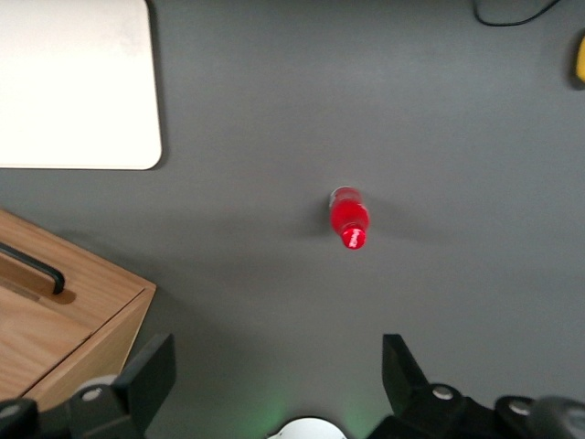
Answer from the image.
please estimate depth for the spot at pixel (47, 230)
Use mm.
Around 639mm.
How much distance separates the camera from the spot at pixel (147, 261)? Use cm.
Depth: 64.2cm.
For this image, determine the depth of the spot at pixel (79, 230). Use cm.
It's about 63.4cm away.
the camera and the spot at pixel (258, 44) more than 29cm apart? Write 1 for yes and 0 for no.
1
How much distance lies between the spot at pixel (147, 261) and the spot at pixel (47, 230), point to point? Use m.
Approximately 0.191m.
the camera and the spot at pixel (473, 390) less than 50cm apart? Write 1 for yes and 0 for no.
0
